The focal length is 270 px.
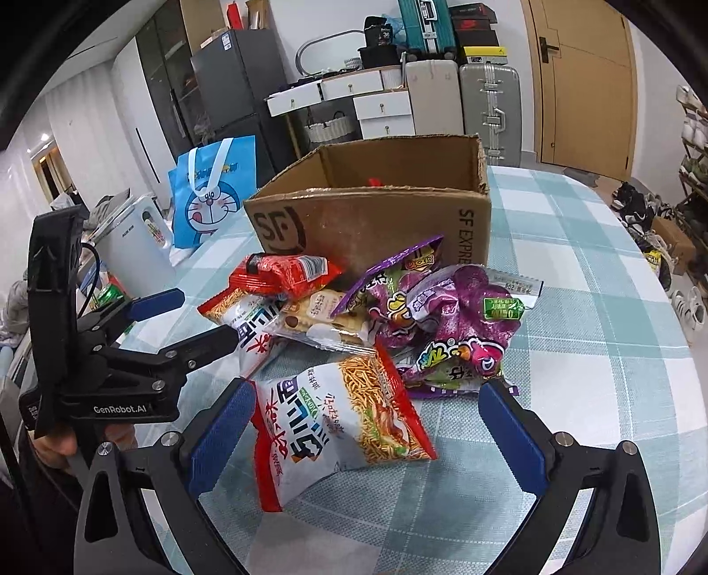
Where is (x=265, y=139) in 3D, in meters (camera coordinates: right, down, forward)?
(-0.861, -1.400, 1.869)

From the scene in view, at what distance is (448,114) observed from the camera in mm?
1415

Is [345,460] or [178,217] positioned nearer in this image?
[345,460]

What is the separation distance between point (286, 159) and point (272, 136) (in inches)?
10.57

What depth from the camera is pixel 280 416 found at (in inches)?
5.65

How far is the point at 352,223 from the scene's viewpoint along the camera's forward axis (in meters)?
0.207

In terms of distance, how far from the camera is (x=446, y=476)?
146 mm

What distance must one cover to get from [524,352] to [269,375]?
221mm

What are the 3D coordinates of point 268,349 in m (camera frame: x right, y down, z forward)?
(-0.080, 0.036, 0.208)

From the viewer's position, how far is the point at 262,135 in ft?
6.031

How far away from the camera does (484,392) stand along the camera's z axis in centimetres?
10.2

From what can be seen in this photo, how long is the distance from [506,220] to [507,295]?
22.8 cm

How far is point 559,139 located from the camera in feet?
5.146

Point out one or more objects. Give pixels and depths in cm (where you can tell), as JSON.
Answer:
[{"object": "blue cartoon tote bag", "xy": [213, 195], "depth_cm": 57.8}, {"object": "open cardboard box", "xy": [367, 217], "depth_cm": 19.7}, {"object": "white appliance", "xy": [133, 239]}, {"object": "red bag", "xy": [283, 272], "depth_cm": 18.8}, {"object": "biscuit pack", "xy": [319, 321], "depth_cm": 19.2}]

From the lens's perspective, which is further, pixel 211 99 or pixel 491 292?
pixel 211 99

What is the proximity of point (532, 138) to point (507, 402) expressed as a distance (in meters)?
2.586

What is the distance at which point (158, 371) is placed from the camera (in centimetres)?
11.8

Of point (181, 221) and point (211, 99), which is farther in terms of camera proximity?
point (211, 99)
